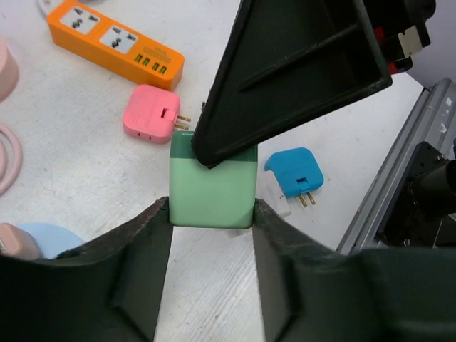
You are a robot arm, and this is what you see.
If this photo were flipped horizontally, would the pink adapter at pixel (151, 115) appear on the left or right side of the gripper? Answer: right
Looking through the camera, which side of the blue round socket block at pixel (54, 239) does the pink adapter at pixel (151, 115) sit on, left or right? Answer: right
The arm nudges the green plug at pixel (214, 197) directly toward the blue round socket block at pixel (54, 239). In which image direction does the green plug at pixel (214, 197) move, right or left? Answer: left
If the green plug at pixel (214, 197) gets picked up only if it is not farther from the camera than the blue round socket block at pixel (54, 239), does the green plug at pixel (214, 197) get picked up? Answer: yes
